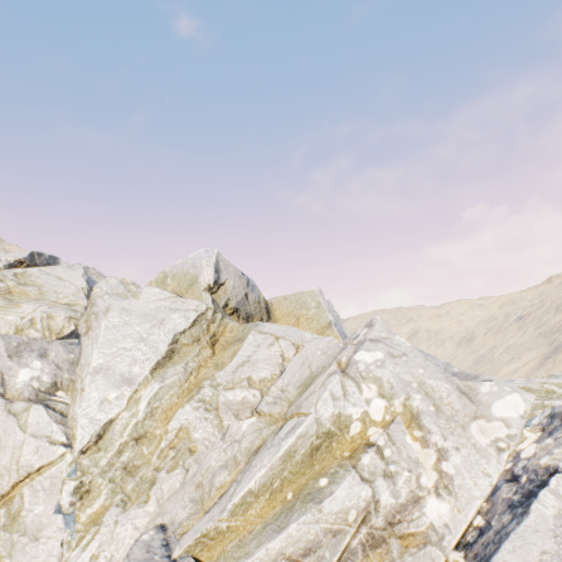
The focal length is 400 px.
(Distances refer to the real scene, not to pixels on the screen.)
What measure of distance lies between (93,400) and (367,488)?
983 centimetres

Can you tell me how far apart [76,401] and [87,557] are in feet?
17.0

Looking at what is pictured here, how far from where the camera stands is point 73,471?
11568 millimetres

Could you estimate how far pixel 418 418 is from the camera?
345 inches

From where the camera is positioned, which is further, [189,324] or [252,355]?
[189,324]

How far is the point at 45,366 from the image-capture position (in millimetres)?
14995

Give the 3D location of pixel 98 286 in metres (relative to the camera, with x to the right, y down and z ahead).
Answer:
(-8.97, 0.37, 19.30)

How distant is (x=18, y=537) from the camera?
1068 centimetres

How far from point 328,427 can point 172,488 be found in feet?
18.9

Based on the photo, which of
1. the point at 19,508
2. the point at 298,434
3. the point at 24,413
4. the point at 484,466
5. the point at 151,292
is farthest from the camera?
the point at 151,292

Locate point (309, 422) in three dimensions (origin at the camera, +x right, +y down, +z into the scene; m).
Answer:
(0.61, 3.22, 8.83)

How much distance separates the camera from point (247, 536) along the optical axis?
7850mm

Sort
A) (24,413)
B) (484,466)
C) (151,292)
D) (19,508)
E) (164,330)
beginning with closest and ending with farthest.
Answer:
(484,466), (19,508), (24,413), (164,330), (151,292)

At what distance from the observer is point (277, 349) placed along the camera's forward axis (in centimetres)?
1531

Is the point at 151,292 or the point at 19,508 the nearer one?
the point at 19,508

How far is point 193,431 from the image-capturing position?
12822 mm

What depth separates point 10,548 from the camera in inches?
415

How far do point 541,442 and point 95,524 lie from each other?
457 inches

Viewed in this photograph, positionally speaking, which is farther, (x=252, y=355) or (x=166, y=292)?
(x=166, y=292)

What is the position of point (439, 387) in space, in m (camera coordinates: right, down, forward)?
(3.64, 2.52, 9.40)

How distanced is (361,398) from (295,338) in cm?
653

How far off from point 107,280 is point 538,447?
1817 cm

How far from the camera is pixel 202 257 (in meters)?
19.1
